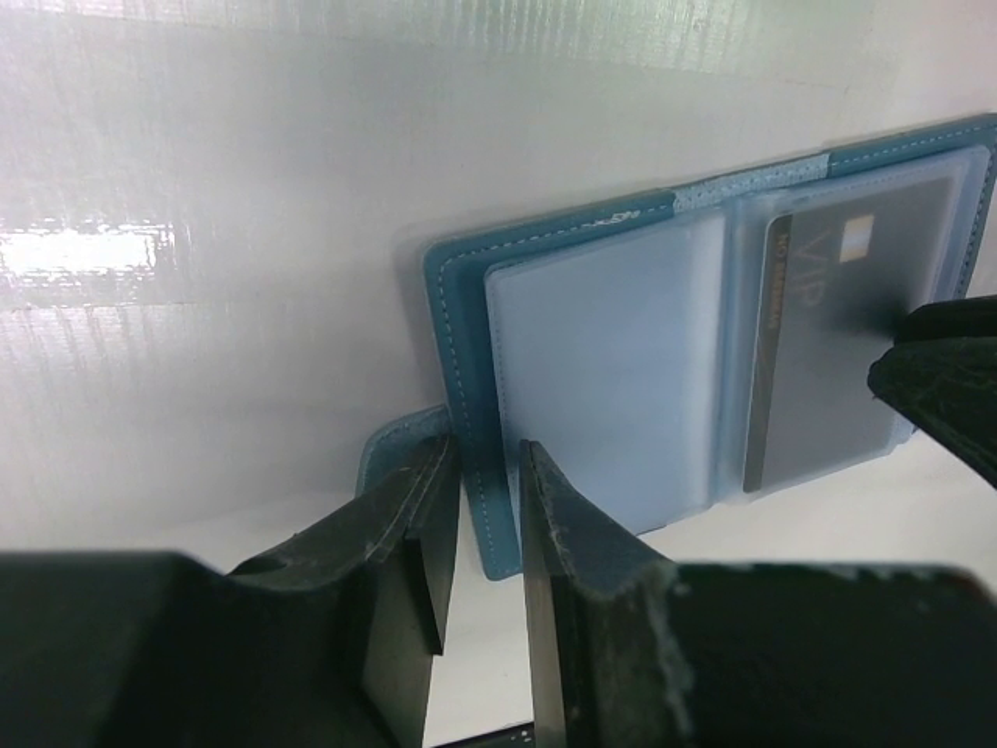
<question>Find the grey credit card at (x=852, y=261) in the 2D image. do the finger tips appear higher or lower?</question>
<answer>Lower.</answer>
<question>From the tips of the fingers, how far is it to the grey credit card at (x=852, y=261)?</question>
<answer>10.2 centimeters.</answer>
